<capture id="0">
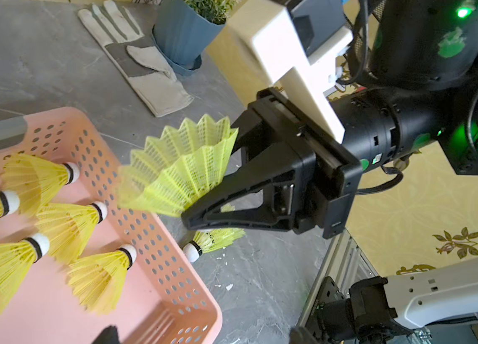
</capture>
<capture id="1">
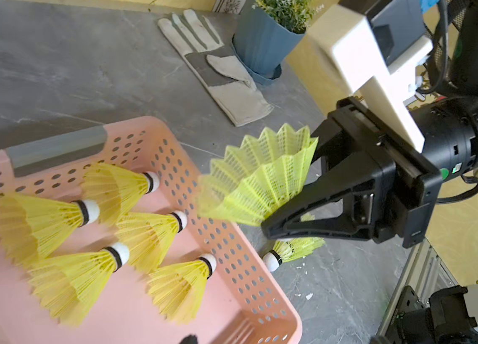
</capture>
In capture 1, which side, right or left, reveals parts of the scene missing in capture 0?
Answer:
left
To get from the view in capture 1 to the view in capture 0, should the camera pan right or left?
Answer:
right
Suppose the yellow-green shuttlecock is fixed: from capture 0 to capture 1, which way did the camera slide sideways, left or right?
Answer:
left
